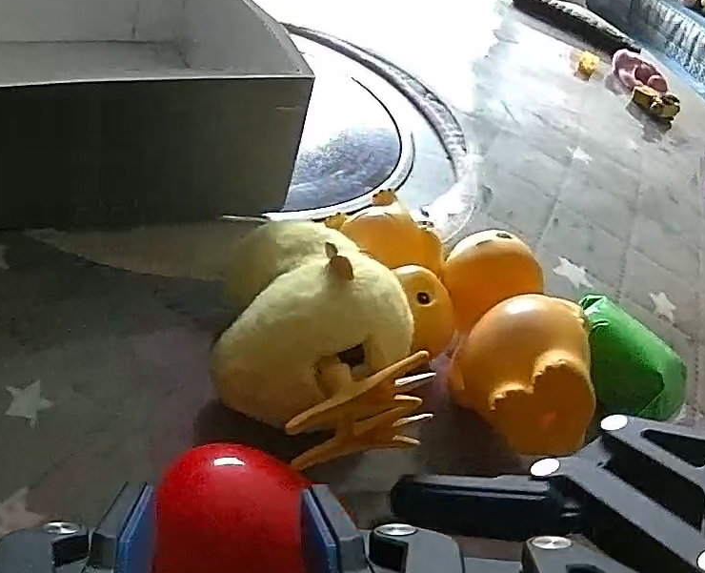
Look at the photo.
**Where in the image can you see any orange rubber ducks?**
x=519, y=374

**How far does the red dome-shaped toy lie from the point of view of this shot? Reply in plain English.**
I'd estimate 6.6 inches.

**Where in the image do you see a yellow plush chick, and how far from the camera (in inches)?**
x=308, y=340, 8.0 inches

